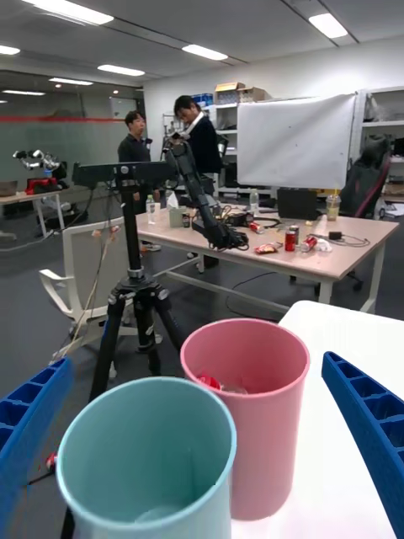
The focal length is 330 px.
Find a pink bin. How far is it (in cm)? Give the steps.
Location: (273, 369)
Edge pixels: (232, 319), (289, 491)
Size in the image = sqrt((289 - 232)^2 + (491 - 319)^2) = 181 px
Physical size: about 25.1 cm
Depth = focal length * physical size / size in the image = 330 * 25.1 / 181 = 45.8 cm
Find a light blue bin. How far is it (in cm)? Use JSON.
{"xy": [149, 457], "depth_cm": 40.3}
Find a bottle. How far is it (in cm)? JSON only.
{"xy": [151, 208], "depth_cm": 251.8}
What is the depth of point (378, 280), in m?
2.32
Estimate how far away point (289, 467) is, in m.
0.44
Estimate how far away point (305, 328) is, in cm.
86.7
